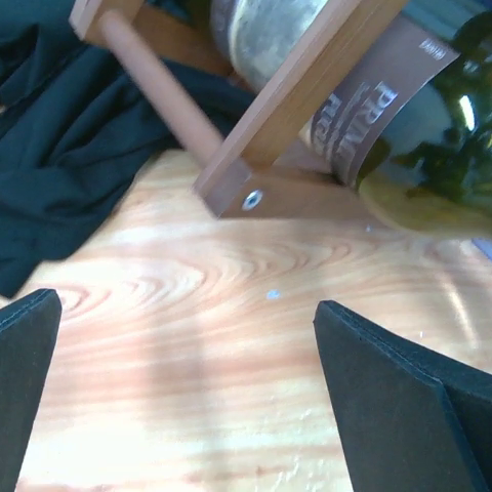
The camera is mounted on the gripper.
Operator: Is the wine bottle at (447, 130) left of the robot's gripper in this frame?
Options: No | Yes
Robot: No
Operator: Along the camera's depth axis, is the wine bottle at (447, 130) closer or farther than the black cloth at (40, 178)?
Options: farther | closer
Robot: closer
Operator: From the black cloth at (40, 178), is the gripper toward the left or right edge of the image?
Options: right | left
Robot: right
